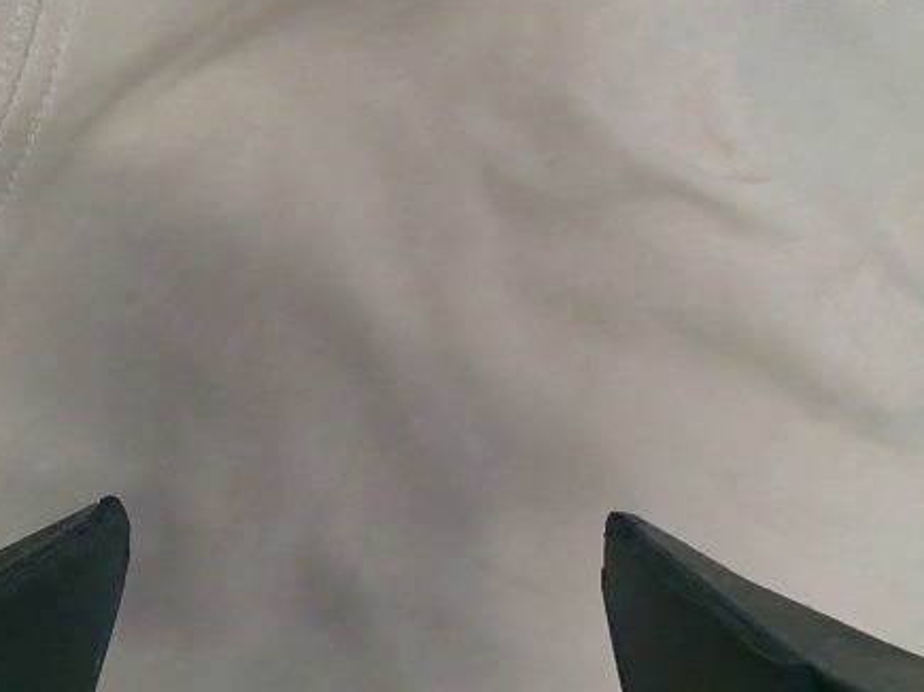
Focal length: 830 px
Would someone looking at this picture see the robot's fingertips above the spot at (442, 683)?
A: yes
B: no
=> A
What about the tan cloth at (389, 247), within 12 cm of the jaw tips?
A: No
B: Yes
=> B
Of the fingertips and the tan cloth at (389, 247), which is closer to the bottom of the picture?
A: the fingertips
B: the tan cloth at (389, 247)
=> A
